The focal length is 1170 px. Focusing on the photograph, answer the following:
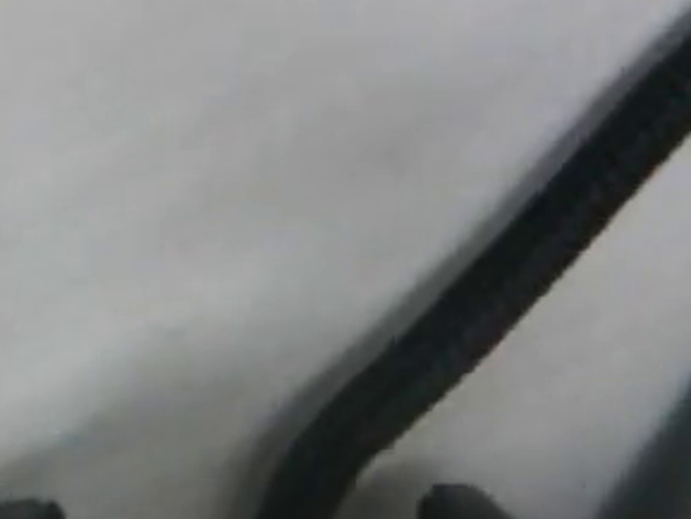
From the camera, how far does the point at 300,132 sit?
0.444 ft

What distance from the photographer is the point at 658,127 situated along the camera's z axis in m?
0.129

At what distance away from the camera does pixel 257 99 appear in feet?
0.443

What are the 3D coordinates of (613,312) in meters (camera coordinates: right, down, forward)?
(0.030, 0.006, 0.136)

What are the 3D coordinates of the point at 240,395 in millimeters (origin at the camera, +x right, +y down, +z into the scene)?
(-12, 16, 137)

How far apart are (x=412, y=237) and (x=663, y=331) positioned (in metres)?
0.030

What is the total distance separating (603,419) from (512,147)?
3.3 centimetres

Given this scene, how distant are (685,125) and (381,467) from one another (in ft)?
0.164

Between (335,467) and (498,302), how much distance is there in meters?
0.026

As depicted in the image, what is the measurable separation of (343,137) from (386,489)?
4.1cm

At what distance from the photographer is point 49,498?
13.8 cm

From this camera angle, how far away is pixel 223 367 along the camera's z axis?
13.7 cm

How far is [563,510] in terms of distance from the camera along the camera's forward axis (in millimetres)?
138

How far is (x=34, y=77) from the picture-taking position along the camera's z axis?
134mm

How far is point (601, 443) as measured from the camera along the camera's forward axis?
0.137 m

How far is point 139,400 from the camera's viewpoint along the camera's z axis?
13.7cm

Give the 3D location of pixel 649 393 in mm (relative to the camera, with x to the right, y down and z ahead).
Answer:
(34, 15, 137)
